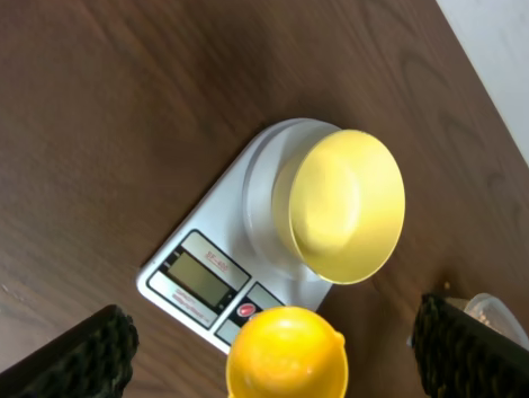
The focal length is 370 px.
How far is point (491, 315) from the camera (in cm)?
44.8
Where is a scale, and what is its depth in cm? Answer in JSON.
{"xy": [222, 273], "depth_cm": 29.7}
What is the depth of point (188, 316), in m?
0.287
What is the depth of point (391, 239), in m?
0.313
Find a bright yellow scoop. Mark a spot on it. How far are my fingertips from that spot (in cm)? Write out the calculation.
Where the fingertips would meet: pixel (270, 325), depth ≈ 9.5 cm
Bright yellow scoop: pixel (287, 354), depth ≈ 20.0 cm
Forward = object depth − fingertip depth = 20.0 − 9.5 = 10.5 cm
Right of the fingertips ≈ 0.8 cm
Down from the fingertips ≈ 5.3 cm
Straight-line distance = √(forward² + right² + down²) = √(10.5² + 0.8² + 5.3²) = 11.8 cm
